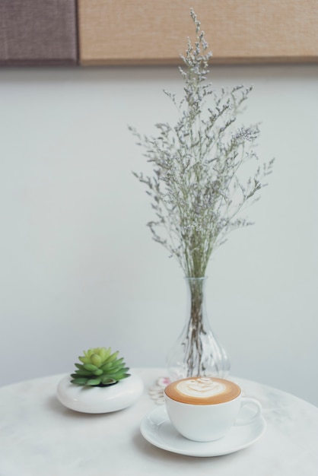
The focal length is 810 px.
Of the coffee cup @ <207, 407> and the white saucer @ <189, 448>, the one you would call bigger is the white saucer.
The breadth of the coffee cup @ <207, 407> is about 3.1 in.
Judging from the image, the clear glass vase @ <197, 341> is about 5.9 in long.
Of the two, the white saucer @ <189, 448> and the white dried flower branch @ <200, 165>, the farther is the white dried flower branch.
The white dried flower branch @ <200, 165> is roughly 7.4 in across.
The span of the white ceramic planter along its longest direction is 4.6 in.
